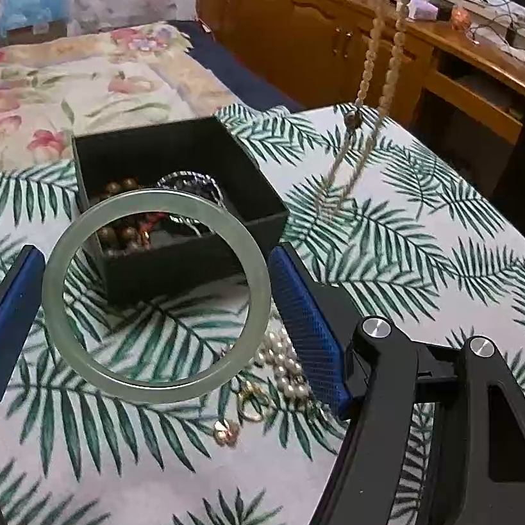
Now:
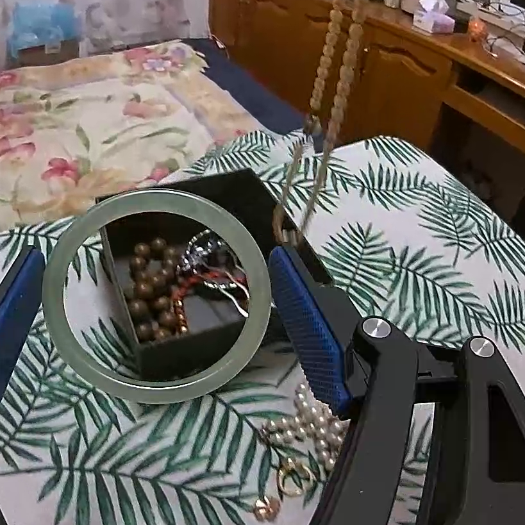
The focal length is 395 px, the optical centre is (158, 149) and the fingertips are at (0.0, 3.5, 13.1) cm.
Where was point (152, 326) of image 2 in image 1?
[119, 253]
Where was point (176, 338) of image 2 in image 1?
[136, 252]
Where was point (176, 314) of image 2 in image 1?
[143, 245]
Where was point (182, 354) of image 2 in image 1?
[144, 278]
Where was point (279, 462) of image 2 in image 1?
[238, 387]
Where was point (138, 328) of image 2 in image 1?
[106, 252]
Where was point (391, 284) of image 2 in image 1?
[352, 231]
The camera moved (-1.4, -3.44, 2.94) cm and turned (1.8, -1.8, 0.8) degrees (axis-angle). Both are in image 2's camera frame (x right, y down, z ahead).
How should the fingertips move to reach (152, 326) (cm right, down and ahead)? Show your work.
Same point in image 1: (119, 253)
Lens distortion: too large to triangulate
Estimated depth: about 24.4 cm
Right of the camera: about -0.4 cm
Down from the camera: about 11.8 cm
Offset = (right, down, depth) - fingertips = (-0.4, 11.8, 24.4) - (0.0, 3.5, 13.1) = (-0.4, 8.3, 11.3) cm
Between the fingers? no
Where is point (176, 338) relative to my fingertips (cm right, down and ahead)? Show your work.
Same point in image 1: (136, 252)
Lens distortion: too large to triangulate
Estimated depth: about 19.2 cm
Right of the camera: about 1.0 cm
Down from the camera: about 10.0 cm
Offset = (right, down, depth) - fingertips = (1.0, 10.0, 19.2) - (0.0, 3.5, 13.1) = (1.0, 6.5, 6.1) cm
Between the fingers? no
